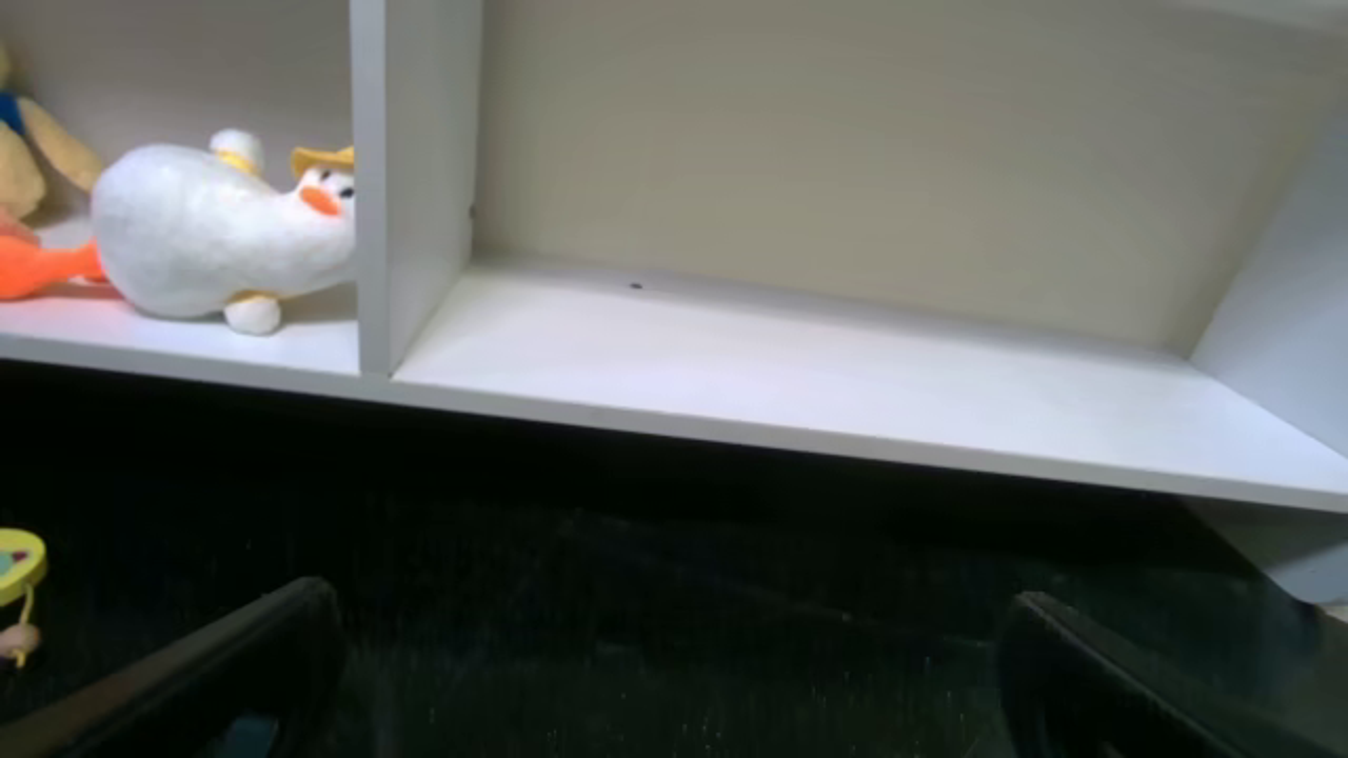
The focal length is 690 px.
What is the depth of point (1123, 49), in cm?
44.2
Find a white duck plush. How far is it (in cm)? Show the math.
Position in the image: (217, 245)
Endpoints: (223, 131), (223, 316)
Size in pixels = 316 - 131 = 185 px
True size: about 8.4 cm
Distance = focal length * true size / size in pixels = 690 * 8.4 / 185 = 31.3 cm
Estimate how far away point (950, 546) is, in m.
0.42
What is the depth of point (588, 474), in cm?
42.9
